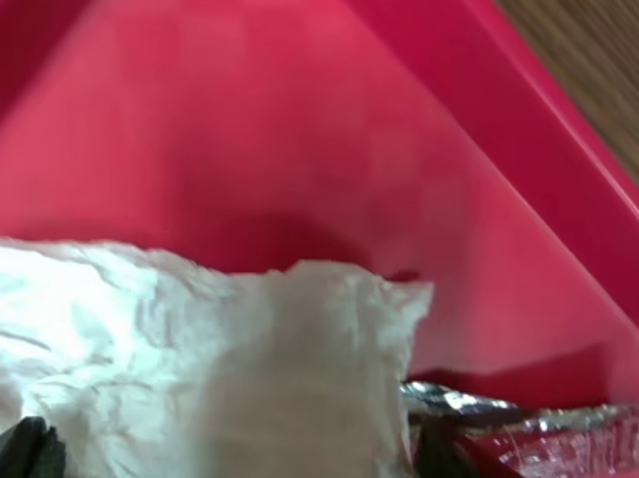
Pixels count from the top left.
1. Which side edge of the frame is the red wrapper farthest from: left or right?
Left.
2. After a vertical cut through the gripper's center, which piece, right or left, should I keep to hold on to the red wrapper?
Right.
